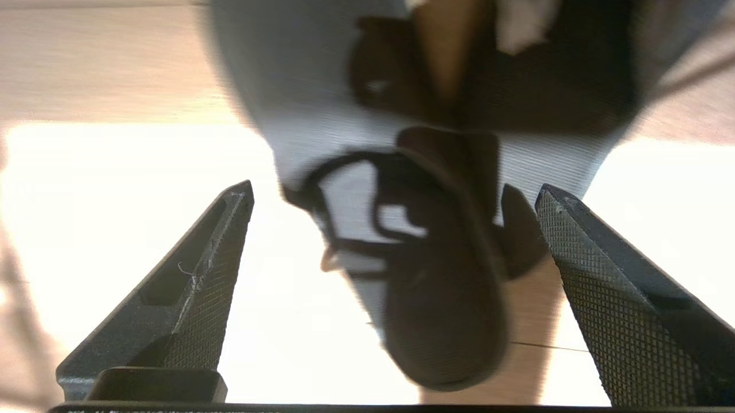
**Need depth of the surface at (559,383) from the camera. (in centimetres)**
23.2 cm

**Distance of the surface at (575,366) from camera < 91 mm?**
no

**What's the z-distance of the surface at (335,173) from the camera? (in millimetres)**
136 mm

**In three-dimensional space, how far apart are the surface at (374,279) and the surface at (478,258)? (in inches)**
1.5 in

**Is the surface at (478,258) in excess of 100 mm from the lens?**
yes

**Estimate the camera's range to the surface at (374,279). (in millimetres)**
141 mm

